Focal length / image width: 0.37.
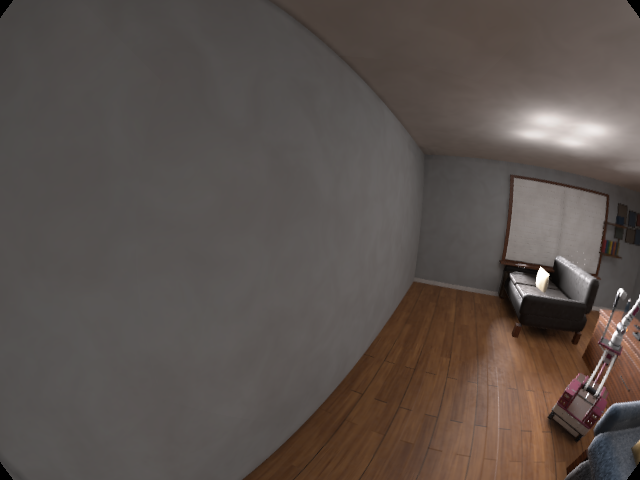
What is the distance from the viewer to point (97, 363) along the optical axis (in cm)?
41.2

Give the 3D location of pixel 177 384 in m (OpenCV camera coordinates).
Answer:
(-0.548, 0.556, 0.666)

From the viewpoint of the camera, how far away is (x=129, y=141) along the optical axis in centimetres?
46.8

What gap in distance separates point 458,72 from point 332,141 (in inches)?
44.78

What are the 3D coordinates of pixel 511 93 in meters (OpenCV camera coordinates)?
(1.583, -1.211, 1.205)

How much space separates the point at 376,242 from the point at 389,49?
1726 millimetres

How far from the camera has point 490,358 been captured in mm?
2185

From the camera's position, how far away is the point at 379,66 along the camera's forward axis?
1367 mm

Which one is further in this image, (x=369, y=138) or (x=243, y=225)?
(x=369, y=138)

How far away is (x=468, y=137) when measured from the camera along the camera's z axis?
2720 millimetres

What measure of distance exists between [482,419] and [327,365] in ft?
5.344

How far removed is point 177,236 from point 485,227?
5147 millimetres

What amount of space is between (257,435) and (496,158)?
5.394 metres

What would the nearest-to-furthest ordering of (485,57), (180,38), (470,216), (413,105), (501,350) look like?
(180,38) < (485,57) < (413,105) < (501,350) < (470,216)

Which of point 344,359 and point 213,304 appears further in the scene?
point 344,359

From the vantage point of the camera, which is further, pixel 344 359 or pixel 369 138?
pixel 344 359

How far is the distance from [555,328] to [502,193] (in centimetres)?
281.9

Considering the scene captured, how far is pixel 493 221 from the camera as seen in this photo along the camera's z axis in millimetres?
3909

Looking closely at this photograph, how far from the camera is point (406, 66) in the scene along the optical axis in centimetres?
130.2

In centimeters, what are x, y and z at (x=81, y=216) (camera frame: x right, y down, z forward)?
(-62.6, -6.2, 38.6)

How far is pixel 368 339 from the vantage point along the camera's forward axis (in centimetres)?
264.2

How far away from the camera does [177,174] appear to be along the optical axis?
2.059ft

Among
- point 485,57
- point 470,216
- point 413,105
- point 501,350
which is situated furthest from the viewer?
point 470,216
